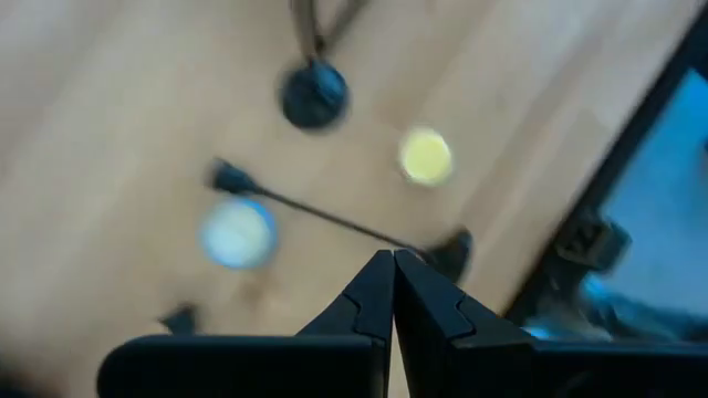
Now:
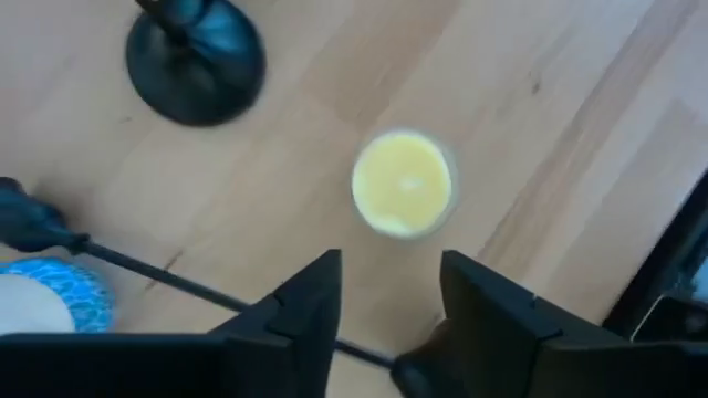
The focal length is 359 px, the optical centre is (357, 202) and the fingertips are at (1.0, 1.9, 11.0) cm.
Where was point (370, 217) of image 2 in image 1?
[410, 172]
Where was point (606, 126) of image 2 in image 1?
[543, 125]
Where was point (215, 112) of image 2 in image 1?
[321, 123]
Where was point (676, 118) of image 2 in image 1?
[586, 121]
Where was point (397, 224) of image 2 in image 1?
[424, 176]
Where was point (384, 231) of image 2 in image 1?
[417, 180]
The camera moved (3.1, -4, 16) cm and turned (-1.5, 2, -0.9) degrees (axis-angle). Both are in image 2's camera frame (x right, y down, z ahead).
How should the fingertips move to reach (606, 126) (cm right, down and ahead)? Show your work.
Same point in image 1: (543, 125)
Lens distortion: small
Corrected for the turn = (543, 125) rotated by (1.5, -2, 0.9) degrees = (530, 119)
Disparity in x = 530 - 606 = -76 px
Pixels from centre = 530 - 357 = 173 px
Depth = (focal length * move right - pixels from centre * move ahead) / disparity = (359 * 3.1 - 173 * 16) / (-76) = (1112.9 - 2768) / (-76) = -1655.1 / (-76) = 21.8 cm
Right of the camera ≈ 15.3 cm
Down from the camera ≈ -4.7 cm
Offset = (right, down, depth) - fingertips = (15.3, -4.7, 21.8) - (1.0, 1.9, 11.0) = (14.3, -6.6, 10.8) cm
Between the fingers? no
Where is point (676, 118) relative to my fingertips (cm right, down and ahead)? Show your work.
Same point in image 1: (586, 121)
Lens distortion: small
Corrected for the turn = (586, 121) rotated by (1.5, -2, 0.9) degrees = (571, 116)
Disparity in x = 571 - 676 = -105 px
Pixels from centre = 571 - 357 = 214 px
Depth = (focal length * move right - pixels from centre * move ahead) / disparity = (359 * 3.1 - 214 * 16) / (-105) = (1112.9 - 3424) / (-105) = -2311.1 / (-105) = 22.0 cm
Right of the camera ≈ 19.8 cm
Down from the camera ≈ -5.2 cm
Offset = (right, down, depth) - fingertips = (19.8, -5.2, 22.0) - (1.0, 1.9, 11.0) = (18.8, -7.1, 11.0) cm
Between the fingers? no
